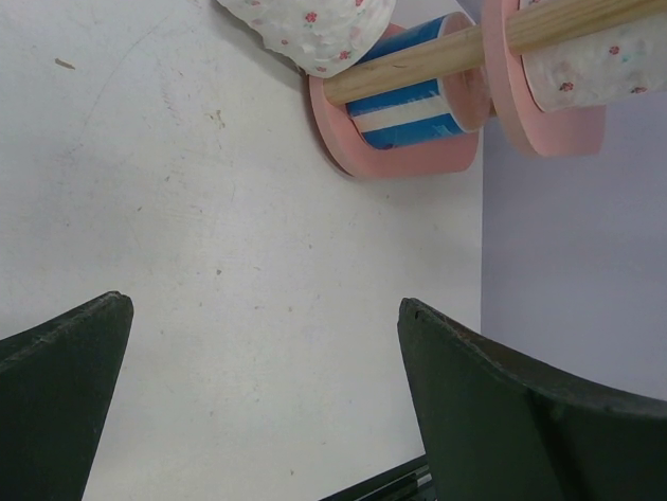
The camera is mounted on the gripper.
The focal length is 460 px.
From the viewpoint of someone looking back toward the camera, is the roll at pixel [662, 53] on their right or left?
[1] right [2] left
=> 2
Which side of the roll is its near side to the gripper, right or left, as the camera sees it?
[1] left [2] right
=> 1
